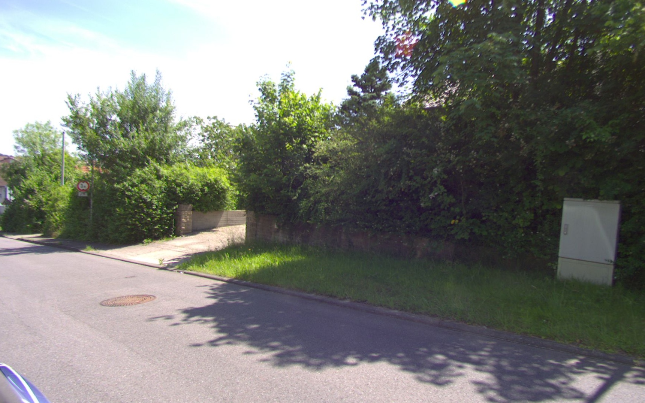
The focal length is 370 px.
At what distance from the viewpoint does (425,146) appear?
7.83m

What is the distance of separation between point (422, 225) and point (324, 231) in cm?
297

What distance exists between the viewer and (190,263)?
32.9ft

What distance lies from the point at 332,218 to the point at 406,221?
206 cm

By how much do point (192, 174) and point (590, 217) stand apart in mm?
15640

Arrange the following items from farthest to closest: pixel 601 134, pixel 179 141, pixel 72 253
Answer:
pixel 179 141 > pixel 72 253 > pixel 601 134

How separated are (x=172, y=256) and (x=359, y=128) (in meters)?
7.13

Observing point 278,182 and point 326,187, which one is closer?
point 326,187

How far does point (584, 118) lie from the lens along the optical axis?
5.34 metres

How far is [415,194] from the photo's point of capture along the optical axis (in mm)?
8116

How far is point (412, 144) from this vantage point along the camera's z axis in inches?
306

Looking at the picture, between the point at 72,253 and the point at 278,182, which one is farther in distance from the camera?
the point at 72,253

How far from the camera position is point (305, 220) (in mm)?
10328

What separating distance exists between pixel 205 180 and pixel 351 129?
10271 mm

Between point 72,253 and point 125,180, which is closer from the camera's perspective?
point 72,253

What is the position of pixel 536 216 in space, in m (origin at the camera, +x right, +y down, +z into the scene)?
(3.78, 0.26, 6.52)

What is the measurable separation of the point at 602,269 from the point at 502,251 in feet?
5.29

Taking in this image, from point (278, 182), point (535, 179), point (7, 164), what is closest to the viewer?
point (535, 179)

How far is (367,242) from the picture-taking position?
9.19 meters

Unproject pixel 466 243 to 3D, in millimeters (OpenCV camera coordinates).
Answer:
(2964, 836, 7622)

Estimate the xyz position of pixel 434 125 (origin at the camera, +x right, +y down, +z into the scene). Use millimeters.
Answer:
(2452, -1607, 8121)

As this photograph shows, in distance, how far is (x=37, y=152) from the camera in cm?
4172

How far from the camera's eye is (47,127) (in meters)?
40.6
